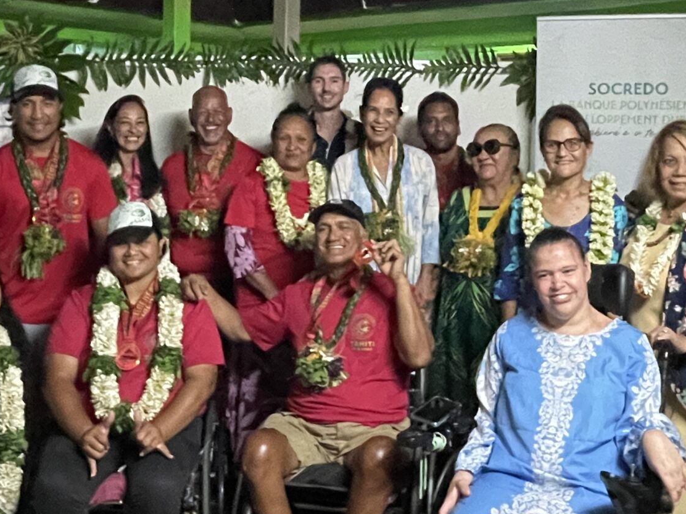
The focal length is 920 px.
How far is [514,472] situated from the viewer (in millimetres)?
2517

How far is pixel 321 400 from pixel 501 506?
2.49 feet

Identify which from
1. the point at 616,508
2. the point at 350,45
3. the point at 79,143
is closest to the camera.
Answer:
the point at 616,508

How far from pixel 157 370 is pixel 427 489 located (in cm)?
87

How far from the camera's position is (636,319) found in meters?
2.95

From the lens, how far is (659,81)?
3862mm

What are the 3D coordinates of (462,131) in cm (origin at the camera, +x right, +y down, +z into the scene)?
(57, -60, 432)

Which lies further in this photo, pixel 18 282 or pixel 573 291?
pixel 18 282

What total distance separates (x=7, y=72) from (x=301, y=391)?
181cm

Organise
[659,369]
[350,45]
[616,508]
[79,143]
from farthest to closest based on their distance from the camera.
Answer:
[350,45]
[79,143]
[659,369]
[616,508]

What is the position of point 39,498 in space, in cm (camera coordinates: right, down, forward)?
(-84, 66, 267)

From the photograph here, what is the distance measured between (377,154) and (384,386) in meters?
1.01

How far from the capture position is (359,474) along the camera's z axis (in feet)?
9.10

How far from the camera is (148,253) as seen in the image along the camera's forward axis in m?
2.84

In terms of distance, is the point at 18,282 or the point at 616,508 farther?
the point at 18,282

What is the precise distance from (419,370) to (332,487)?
1.60ft

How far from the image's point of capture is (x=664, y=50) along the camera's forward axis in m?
3.84

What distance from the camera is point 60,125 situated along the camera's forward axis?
3390mm

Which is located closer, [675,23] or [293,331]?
[293,331]

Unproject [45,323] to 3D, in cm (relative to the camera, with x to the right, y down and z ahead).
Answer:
(-103, 22, 326)

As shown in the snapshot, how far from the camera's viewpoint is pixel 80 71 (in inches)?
152

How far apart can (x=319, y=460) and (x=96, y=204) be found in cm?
122

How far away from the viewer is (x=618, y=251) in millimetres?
3121
